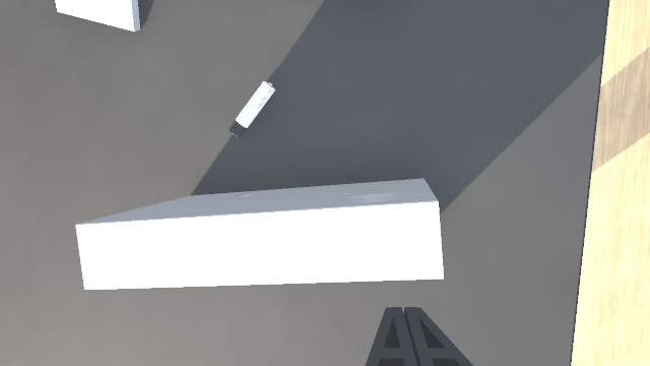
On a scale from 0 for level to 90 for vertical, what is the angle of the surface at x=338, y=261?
around 0°

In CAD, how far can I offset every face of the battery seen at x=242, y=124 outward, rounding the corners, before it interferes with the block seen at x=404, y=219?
around 4.0 centimeters

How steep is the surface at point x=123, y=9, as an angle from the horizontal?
around 26°

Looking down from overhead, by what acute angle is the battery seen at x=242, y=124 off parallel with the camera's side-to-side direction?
around 51°

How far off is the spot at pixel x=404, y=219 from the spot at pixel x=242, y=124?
around 16.3 centimeters

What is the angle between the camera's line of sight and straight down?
around 12°

